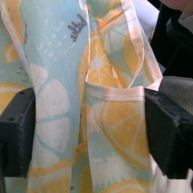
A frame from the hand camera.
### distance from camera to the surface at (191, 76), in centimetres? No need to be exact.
About 41 cm

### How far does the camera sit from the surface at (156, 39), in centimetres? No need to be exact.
About 44 cm

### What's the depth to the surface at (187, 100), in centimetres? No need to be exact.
About 36 cm

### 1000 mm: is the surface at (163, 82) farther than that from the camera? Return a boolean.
False

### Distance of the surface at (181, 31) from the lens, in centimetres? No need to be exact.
About 37 cm

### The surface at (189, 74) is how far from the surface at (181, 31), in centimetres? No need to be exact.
About 9 cm

